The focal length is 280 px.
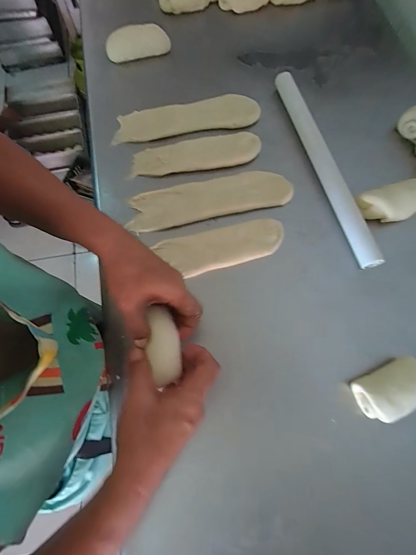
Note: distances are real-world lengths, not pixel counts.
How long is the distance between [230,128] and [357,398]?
0.503 meters

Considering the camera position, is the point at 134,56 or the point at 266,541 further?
the point at 134,56

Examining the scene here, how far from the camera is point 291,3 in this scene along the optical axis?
2.215ft

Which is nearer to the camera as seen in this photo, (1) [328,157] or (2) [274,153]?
(1) [328,157]

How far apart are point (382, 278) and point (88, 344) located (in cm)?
43.3

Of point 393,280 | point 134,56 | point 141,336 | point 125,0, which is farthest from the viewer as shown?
point 125,0

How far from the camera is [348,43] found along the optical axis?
587mm

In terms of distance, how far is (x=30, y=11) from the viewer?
1637mm

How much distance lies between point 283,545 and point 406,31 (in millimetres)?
1138

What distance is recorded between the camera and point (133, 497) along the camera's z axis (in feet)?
0.732

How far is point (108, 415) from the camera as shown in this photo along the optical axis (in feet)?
1.413

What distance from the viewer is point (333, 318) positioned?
443 millimetres

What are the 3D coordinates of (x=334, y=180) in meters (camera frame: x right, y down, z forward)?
(0.217, -0.167, 0.475)

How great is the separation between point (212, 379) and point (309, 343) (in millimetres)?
217

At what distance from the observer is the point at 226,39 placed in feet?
2.111

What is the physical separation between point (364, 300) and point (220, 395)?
27.0 centimetres

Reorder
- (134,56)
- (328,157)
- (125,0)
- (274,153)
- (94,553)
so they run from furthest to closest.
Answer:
(125,0), (134,56), (274,153), (328,157), (94,553)

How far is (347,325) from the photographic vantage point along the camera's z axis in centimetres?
43.6

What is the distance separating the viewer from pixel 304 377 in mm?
429

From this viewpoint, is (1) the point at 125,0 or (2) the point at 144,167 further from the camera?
(1) the point at 125,0

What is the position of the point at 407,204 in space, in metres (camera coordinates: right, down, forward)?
(0.321, -0.118, 0.445)

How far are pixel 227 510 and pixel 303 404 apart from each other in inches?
6.69

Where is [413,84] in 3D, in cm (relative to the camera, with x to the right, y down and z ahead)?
(40.9, -38.5, 55.0)
